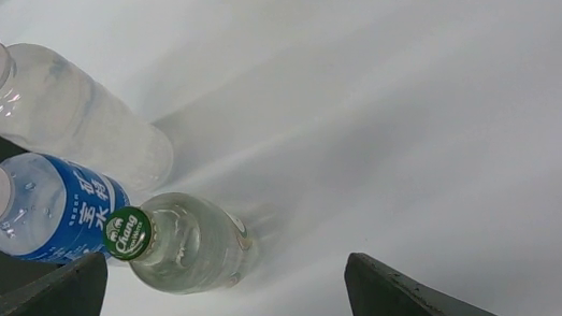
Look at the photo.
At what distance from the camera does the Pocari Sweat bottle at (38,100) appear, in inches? about 9.4 inches
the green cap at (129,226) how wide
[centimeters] about 2.4 centimeters
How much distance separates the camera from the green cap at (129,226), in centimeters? about 20.4 centimeters
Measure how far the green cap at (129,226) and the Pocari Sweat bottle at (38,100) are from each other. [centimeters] about 9.9 centimeters
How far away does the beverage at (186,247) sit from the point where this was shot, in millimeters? about 234 millimeters
